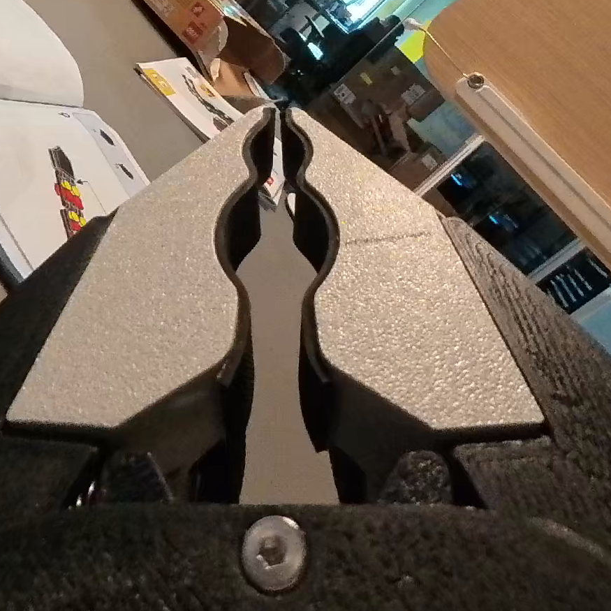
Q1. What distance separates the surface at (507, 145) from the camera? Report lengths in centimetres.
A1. The surface at (507, 145) sits about 39.3 centimetres away.

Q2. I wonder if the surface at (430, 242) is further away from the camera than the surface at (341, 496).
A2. No.

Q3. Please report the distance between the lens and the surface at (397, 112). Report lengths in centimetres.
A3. Depth: 393.9 centimetres.

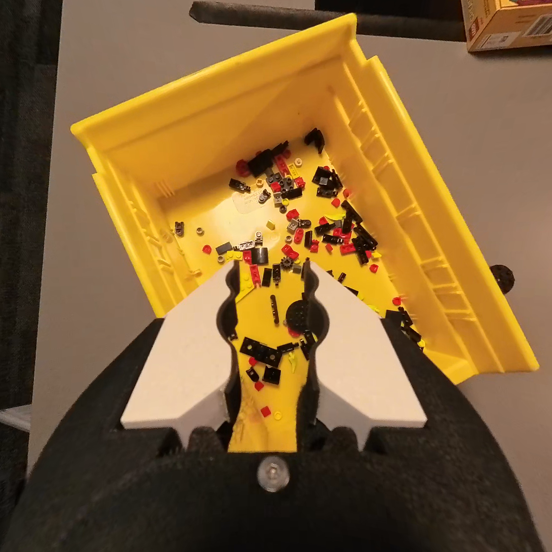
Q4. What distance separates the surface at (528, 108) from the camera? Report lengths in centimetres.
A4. The surface at (528, 108) sits about 31.7 centimetres away.

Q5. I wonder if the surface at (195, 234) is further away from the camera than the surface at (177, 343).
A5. Yes.

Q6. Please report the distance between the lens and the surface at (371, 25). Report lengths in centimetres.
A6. Depth: 32.0 centimetres.

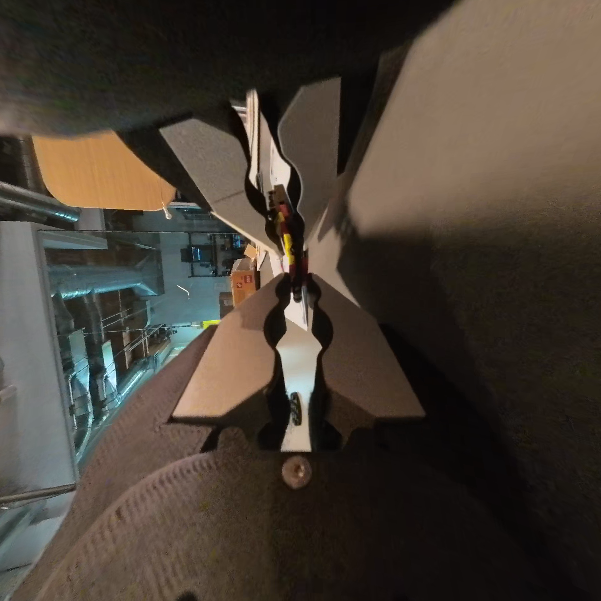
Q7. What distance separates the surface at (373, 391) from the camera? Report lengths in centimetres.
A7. The surface at (373, 391) sits about 7.1 centimetres away.

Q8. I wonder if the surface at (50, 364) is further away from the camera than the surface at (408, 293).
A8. Yes.

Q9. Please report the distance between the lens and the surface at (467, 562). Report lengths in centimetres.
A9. Depth: 4.0 centimetres.

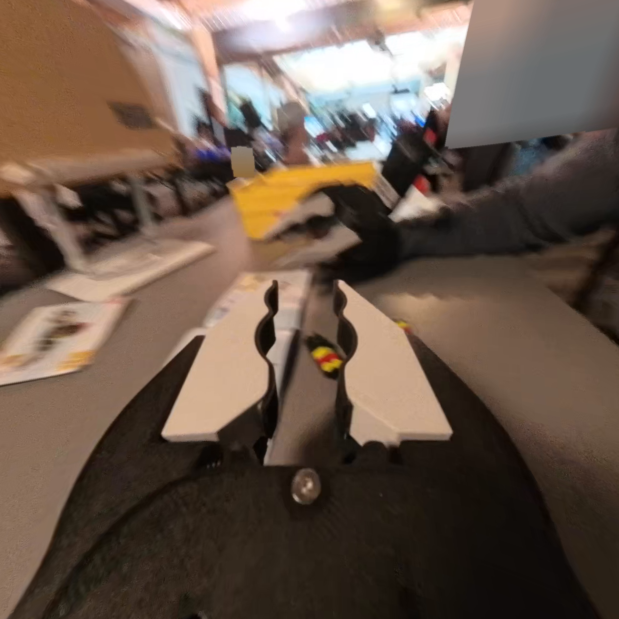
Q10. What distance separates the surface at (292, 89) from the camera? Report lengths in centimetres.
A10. The surface at (292, 89) sits about 492.9 centimetres away.

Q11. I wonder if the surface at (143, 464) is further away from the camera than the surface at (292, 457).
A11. No.

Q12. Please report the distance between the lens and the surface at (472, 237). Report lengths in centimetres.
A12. Depth: 35.4 centimetres.

